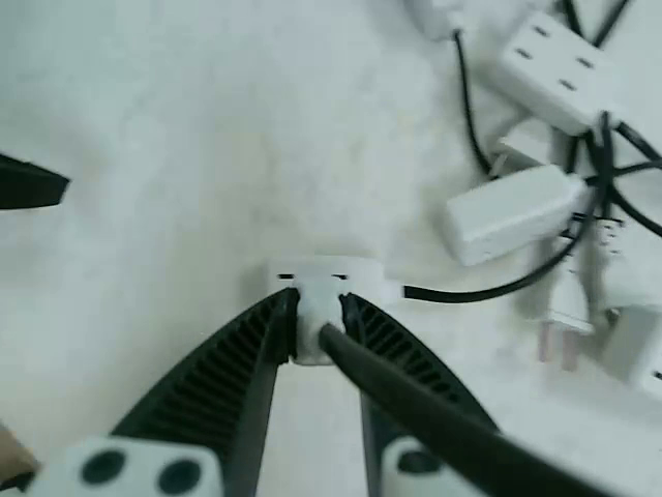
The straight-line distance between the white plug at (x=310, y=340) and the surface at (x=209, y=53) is 0.19 metres.
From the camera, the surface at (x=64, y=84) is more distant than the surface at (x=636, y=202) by 0.04 metres.
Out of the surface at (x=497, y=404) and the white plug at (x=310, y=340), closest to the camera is the white plug at (x=310, y=340).
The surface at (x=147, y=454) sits 0.07 metres from the camera.
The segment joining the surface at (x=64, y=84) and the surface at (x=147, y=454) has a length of 0.25 metres.
